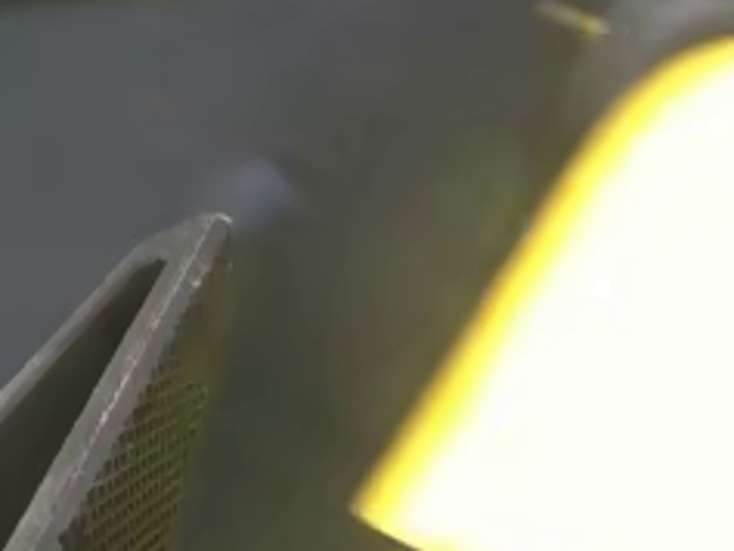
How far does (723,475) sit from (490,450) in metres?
0.050

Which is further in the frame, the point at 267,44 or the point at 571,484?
the point at 267,44

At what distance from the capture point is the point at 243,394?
0.936 ft

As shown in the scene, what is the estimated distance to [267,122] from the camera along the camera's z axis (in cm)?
30.4

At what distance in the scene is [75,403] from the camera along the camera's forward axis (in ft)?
0.325

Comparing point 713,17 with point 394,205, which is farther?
point 394,205

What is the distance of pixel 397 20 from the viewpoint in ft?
0.959

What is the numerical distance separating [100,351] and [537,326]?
0.124 meters

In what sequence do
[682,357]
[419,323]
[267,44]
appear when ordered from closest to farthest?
[682,357] < [419,323] < [267,44]

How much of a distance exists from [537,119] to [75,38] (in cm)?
16.4

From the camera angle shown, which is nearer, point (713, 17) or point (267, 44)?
point (713, 17)

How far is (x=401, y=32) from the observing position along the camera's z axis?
11.45 inches

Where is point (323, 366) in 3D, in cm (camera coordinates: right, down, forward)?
(-1.1, 2.5, 27.6)

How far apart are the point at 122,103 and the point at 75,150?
21 millimetres

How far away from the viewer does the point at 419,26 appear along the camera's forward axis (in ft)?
0.947

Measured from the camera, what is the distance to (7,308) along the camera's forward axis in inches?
13.05

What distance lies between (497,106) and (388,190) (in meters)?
0.038

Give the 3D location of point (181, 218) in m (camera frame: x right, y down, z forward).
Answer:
(-0.053, -0.017, 0.310)

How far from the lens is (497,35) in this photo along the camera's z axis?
0.909 feet

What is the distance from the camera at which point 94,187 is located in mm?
328

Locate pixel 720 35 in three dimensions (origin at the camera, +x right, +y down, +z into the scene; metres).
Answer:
(0.072, -0.049, 0.197)

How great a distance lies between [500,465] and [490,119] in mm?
101

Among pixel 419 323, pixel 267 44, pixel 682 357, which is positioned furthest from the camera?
pixel 267 44
